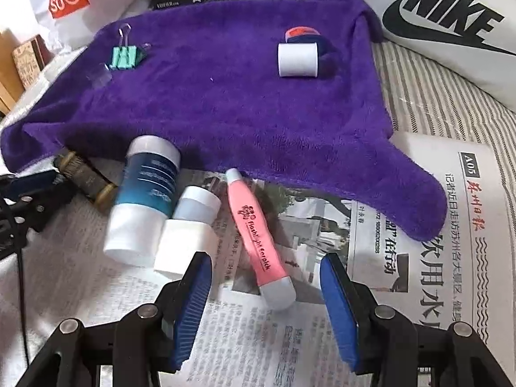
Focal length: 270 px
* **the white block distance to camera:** 127 mm
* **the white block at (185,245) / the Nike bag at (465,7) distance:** 281 mm
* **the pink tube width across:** 15 mm
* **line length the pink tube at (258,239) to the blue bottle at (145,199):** 64 mm
